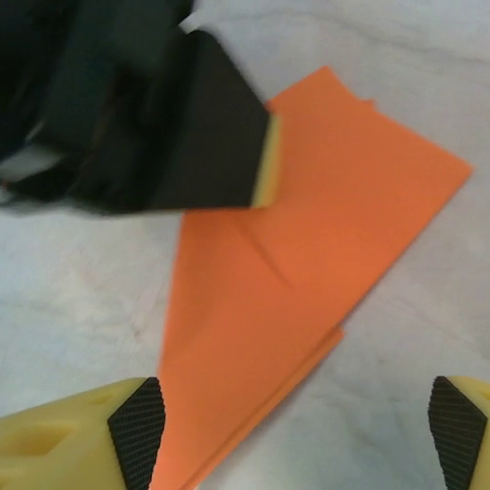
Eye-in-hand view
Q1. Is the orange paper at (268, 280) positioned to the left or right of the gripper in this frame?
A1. left

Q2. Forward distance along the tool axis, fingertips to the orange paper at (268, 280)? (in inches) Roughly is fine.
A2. 3

